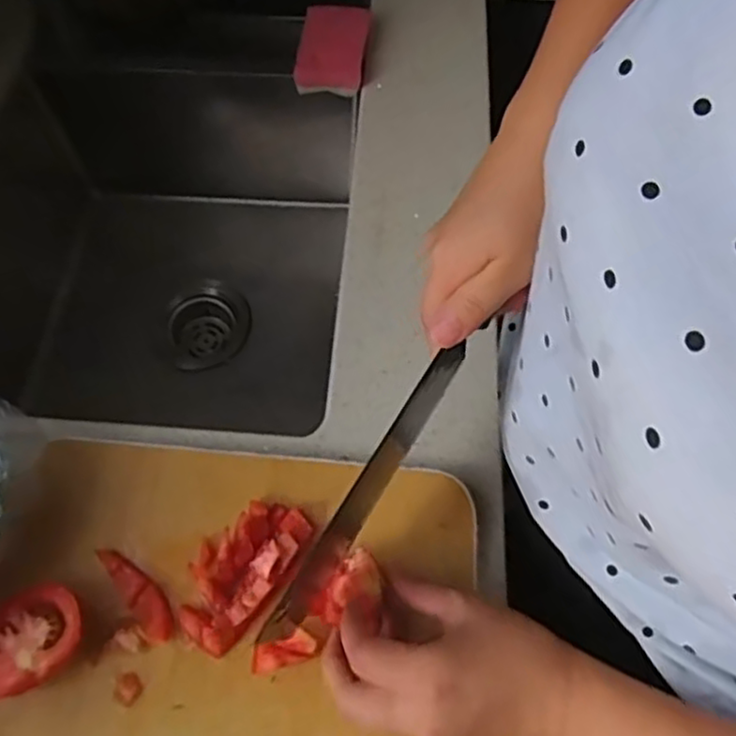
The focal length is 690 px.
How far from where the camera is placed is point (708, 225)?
7.29 inches

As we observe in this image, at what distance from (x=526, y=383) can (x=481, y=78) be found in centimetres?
43.4

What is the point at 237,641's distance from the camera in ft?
1.405

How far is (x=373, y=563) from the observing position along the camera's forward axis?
42.7 centimetres

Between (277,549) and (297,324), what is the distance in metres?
0.384

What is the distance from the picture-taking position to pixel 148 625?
0.423m

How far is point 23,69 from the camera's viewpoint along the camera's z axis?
0.661m

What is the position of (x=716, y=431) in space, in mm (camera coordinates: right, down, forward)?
(88, 15, 181)

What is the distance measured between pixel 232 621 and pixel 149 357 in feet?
1.319

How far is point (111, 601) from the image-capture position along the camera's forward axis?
44.0 centimetres

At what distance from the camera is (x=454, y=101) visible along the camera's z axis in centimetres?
62.1

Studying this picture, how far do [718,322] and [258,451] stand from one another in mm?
347

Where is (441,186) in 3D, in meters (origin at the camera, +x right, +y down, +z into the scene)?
(0.062, -0.156, 0.569)

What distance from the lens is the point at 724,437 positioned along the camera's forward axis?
179 mm

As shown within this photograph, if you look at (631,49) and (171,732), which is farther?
(171,732)

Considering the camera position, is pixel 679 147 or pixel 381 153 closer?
pixel 679 147

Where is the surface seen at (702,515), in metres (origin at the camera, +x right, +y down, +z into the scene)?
(0.085, 0.036, 0.185)

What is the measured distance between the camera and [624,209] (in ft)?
0.664

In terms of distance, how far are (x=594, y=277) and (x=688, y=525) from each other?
0.239 feet

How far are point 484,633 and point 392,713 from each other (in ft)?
0.187

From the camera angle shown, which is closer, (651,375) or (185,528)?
(651,375)

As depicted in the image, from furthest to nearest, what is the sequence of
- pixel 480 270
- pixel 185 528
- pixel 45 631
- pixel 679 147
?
1. pixel 185 528
2. pixel 45 631
3. pixel 480 270
4. pixel 679 147

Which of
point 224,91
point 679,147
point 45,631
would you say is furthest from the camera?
point 224,91
